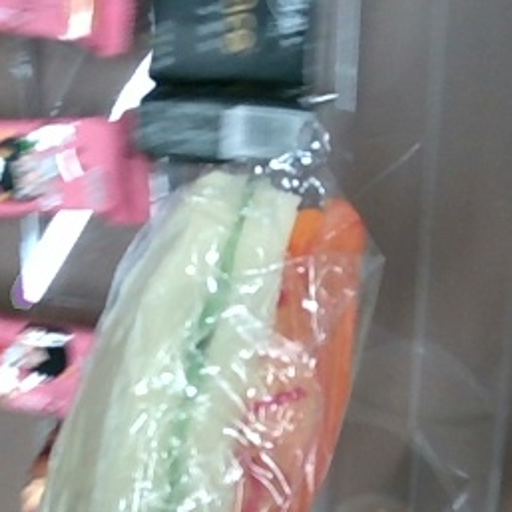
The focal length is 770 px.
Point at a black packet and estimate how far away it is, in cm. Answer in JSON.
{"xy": [232, 18], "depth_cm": 31.7}
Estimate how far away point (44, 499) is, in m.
0.155
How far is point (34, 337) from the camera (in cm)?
41.7
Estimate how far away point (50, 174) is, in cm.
39.2
